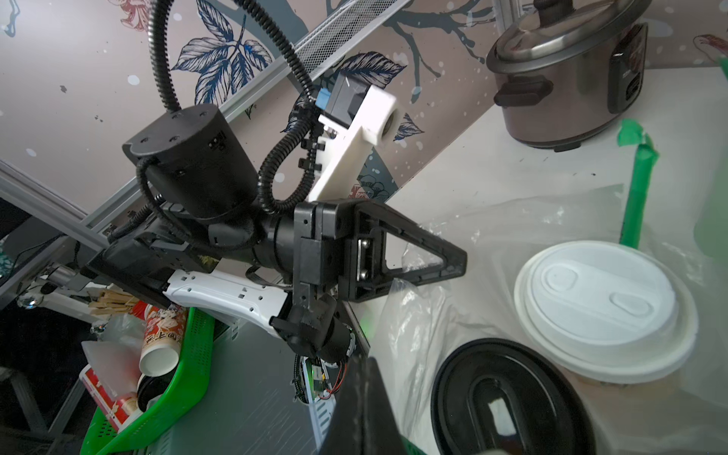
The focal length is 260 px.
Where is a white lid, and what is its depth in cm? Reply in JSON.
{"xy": [603, 310], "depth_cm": 15.0}
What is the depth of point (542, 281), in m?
0.18
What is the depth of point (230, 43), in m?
0.48
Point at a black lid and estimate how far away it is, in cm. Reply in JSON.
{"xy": [506, 403], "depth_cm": 15.1}
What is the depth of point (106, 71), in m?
0.43
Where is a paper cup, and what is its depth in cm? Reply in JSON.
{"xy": [165, 323], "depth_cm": 53.8}
